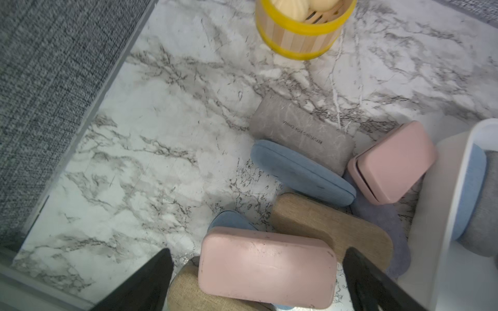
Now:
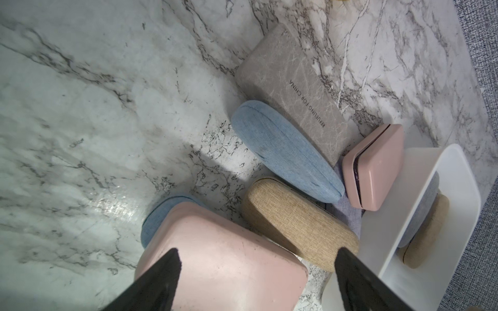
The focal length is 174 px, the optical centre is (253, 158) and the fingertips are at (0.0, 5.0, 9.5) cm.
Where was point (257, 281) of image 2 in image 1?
[278, 267]
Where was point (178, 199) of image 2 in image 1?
[222, 215]
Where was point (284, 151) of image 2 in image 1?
[284, 166]
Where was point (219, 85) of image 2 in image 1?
[241, 138]
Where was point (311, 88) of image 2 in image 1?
[301, 120]
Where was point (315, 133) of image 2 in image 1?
[315, 150]
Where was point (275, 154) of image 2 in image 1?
[281, 171]
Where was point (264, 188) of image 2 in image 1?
[283, 199]
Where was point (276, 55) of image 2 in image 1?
[269, 109]
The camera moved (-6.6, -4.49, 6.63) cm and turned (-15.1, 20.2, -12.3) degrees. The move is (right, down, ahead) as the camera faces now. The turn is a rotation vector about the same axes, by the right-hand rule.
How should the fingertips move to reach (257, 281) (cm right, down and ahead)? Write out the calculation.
Match in image 1: (278, 267)
Lens distortion: small
Corrected for the turn = (278, 267) rotated by (15.1, -20.2, 12.3) degrees = (199, 210)
Parallax in y = 210 - 281 = -71 px
Pixels from centre = 210 - 158 = 52 px
Depth = (focal length * move down - pixels from centre * move ahead) / parallax = (174 * (-4.49) - 52 * 6.63) / (-71) = (-781.26 - 344.76) / (-71) = -1126.02 / (-71) = 15.9 cm
Right of the camera: about 0.4 cm
Down from the camera: about 10.6 cm
From the fingertips = (right, down, depth) - fingertips = (0.4, 10.6, 15.9) - (0.0, 5.0, 9.5) = (0.4, 5.6, 6.4) cm
Would the fingertips close on that exact spot? no
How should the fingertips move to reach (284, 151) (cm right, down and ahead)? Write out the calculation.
Match in image 1: (284, 166)
Lens distortion: small
Corrected for the turn = (284, 166) rotated by (15.1, -20.2, 12.3) degrees = (225, 119)
Parallax in x = 225 - 284 = -59 px
Pixels from centre = 225 - 253 = -28 px
Depth = (focal length * move right - pixels from centre * move ahead) / parallax = (174 * (-6.6) - (-28) * 6.63) / (-59) = (-1148.4 - (-185.64)) / (-59) = -962.76 / (-59) = 16.3 cm
Right of the camera = (x - centre x) * depth / focal length = (284 - 253) * 16.3 / 174 = 2.9 cm
Down from the camera = (y - centre y) * depth / focal length = (151 - 158) * 16.3 / 174 = -0.7 cm
From the fingertips = (right, down, depth) - fingertips = (2.9, -0.7, 16.3) - (0.0, 5.0, 9.5) = (2.9, -5.7, 6.8) cm
Would the fingertips close on that exact spot? no
